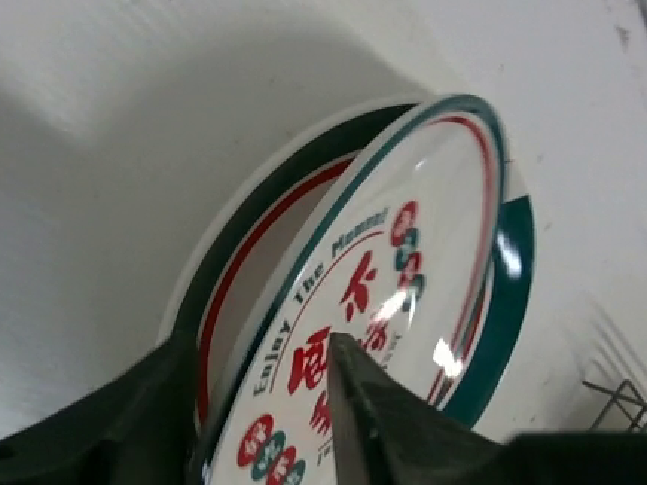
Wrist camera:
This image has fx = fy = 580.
In this picture, how far from the camera is point x=482, y=88? Answer: It's about 25.4 cm away.
Give the 3D distance separating point x=586, y=153 and point x=463, y=9. Answer: 12.8 cm
Out of point x=494, y=171 and point x=289, y=438, which is closer in? Answer: I'd say point x=289, y=438.
What's the spatial distance between point x=494, y=171 and point x=289, y=438? Answer: Approximately 12.5 cm.
Point x=463, y=9 and point x=586, y=153: which one is nearer to the camera? Answer: Point x=463, y=9 is closer.
Depth reading at point x=417, y=339? Answer: Depth: 24.6 cm.
What's the z-distance of point x=345, y=246 from the camera? Answer: About 17.9 cm.
